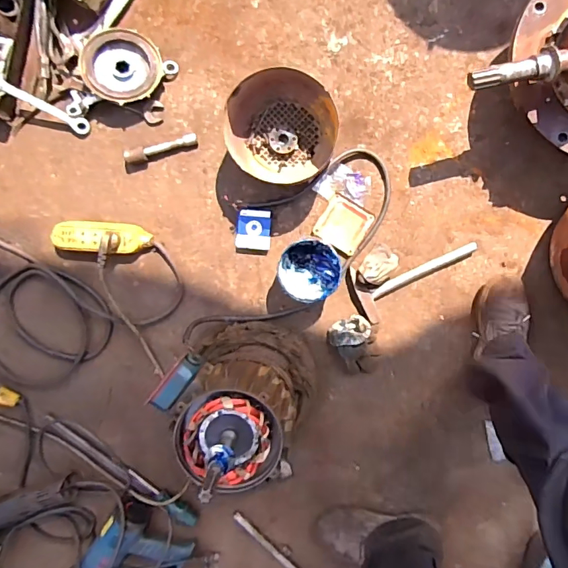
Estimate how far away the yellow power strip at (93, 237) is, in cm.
89.2
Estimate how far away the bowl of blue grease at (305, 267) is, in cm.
88.6
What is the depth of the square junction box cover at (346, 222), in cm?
93.0
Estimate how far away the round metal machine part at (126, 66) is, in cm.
86.5
